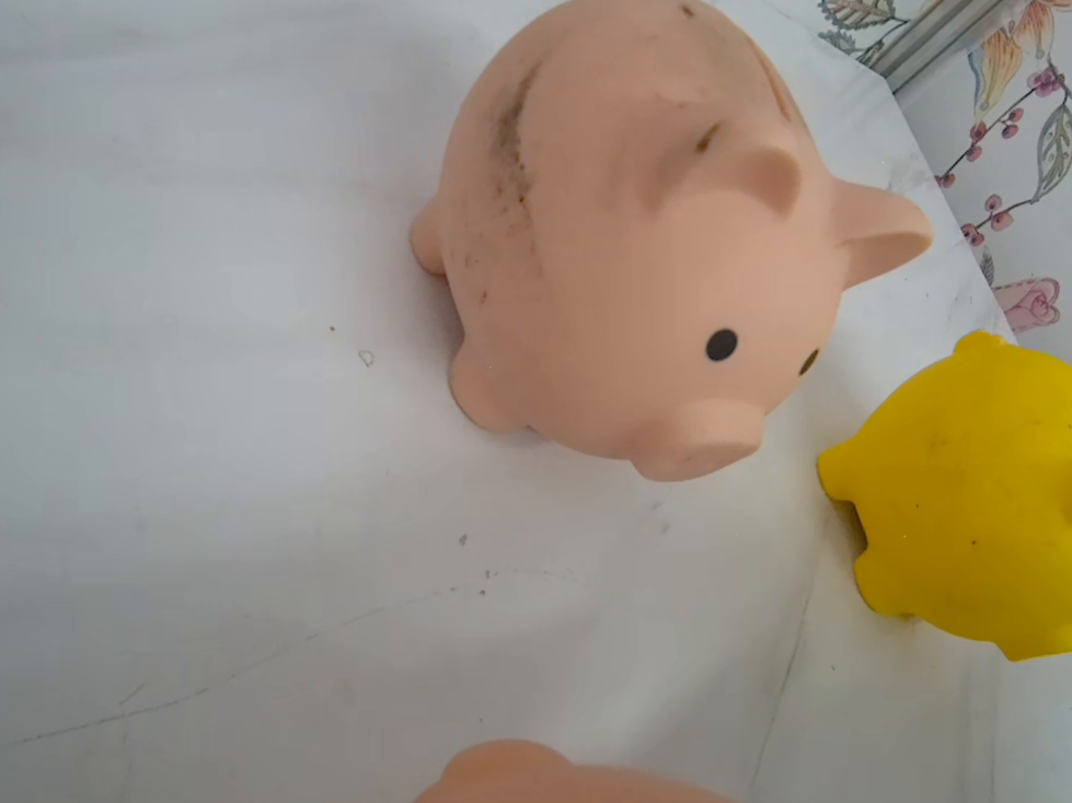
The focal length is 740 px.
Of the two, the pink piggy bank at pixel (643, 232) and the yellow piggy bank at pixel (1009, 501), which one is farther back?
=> the yellow piggy bank
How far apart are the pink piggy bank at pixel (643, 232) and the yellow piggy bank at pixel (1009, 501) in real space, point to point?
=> roughly 18.2cm
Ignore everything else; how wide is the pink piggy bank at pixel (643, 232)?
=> roughly 10.3cm
